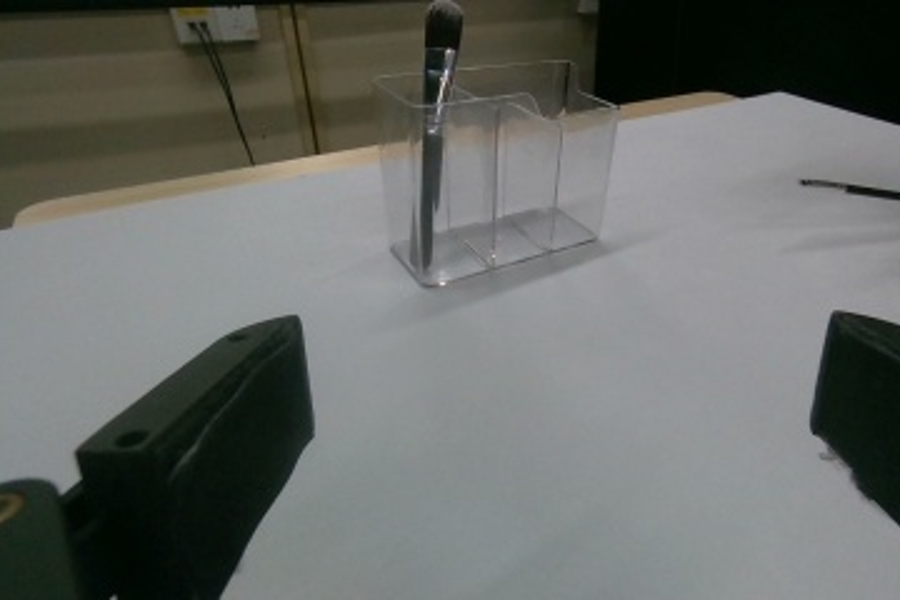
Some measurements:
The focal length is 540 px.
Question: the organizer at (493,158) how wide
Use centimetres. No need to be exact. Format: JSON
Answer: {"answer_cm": 13}

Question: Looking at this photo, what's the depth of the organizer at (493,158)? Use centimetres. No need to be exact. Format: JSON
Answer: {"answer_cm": 28}

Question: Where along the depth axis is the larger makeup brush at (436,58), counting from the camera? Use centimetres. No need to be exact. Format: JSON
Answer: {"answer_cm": 29}

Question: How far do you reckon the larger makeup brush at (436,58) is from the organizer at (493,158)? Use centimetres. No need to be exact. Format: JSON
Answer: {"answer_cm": 7}

